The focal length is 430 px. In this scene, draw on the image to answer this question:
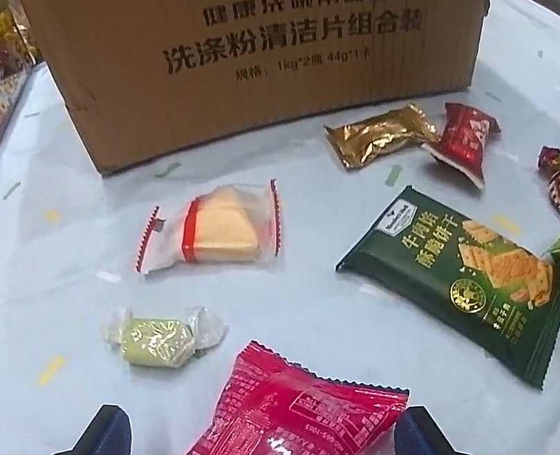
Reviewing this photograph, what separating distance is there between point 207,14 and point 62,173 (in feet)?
0.425

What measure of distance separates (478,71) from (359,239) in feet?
0.618

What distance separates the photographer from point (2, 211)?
0.219m

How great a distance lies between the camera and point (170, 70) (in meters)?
0.189

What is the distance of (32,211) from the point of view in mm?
214

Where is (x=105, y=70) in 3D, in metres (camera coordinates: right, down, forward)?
(-0.079, -0.076, 0.177)

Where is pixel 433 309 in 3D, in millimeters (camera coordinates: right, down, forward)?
(56, 28, 145)

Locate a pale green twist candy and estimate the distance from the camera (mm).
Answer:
(162, 338), 145 mm

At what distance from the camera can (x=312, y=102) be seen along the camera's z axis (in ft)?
0.745

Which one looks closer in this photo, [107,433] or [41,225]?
[107,433]

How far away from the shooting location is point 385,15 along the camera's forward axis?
0.197m

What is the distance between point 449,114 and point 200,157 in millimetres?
136

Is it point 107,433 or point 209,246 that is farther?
point 209,246

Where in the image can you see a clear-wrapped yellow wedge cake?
[214, 231]

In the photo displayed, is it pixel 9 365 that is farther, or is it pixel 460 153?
pixel 460 153

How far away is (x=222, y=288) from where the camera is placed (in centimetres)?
16.5

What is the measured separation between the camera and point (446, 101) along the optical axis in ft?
0.796

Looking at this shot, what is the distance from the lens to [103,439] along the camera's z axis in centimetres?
8.9

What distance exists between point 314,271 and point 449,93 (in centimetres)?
16.3
